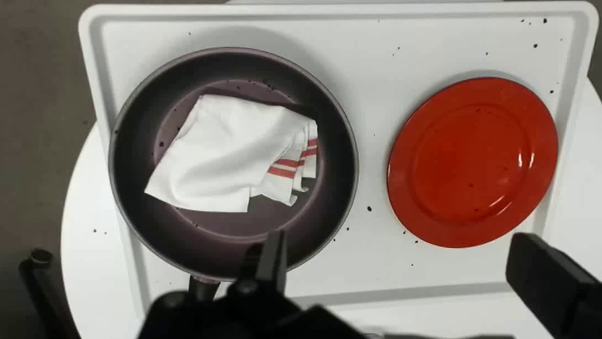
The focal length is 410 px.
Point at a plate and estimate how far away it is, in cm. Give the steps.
Location: (471, 173)
Edge pixels: (406, 228), (538, 97)
Size in the image = sqrt((538 - 406)^2 + (228 - 97)^2) = 186 px
Real size ≈ 25.9 cm
Distance from the camera = focal length * real size / size in the image = 410 * 25.9 / 186 = 57.1 cm
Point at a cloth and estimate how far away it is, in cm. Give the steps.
Location: (224, 156)
Edge pixels: (170, 146), (316, 173)
Size in the image = sqrt((316 - 170)^2 + (173 - 146)^2) = 148 px
Real size ≈ 19.3 cm
Distance from the camera = focal length * real size / size in the image = 410 * 19.3 / 148 = 53.5 cm
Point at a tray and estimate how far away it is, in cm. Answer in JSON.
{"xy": [374, 84], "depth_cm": 55.2}
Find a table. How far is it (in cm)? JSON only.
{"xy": [595, 166], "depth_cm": 63.4}
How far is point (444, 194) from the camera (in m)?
0.620
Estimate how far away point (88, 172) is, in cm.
55.1
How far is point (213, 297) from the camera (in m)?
0.579
